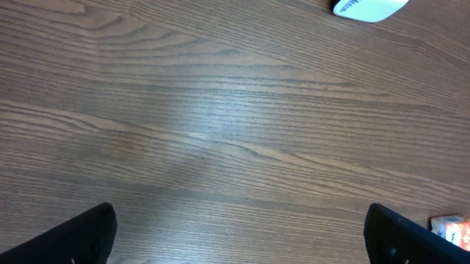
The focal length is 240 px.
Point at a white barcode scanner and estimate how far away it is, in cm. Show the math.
Location: (371, 11)
Edge pixels: (333, 11), (396, 11)
Size in the image = 396 − 333 = 63 px
Actual size ≈ 8.4 cm
Distance from the camera = focal length × actual size / size in the image = 240 × 8.4 / 63 = 32.0 cm
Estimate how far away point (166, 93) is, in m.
0.294
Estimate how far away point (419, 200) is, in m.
0.397
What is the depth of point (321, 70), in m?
0.346
